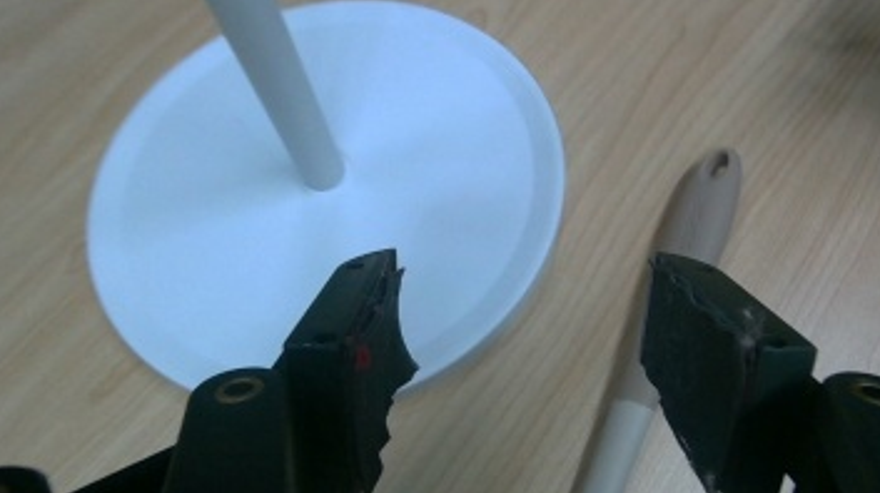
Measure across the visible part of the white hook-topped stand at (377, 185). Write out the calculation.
Real size ≈ 20.5 cm
Opposite edges: (95, 185), (562, 185)
Apparent size = 562 − 95 = 467 px
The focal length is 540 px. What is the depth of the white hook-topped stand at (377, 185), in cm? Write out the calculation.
Distance = focal length × real size ÷ apparent size = 540 × 20.5 ÷ 467 = 23.7 cm
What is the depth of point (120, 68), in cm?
28.0
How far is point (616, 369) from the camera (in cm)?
20.5
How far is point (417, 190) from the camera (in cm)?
23.0
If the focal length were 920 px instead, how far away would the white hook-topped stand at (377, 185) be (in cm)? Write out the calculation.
Distance = focal length × real size ÷ apparent size = 920 × 20.5 ÷ 467 = 40.4 cm
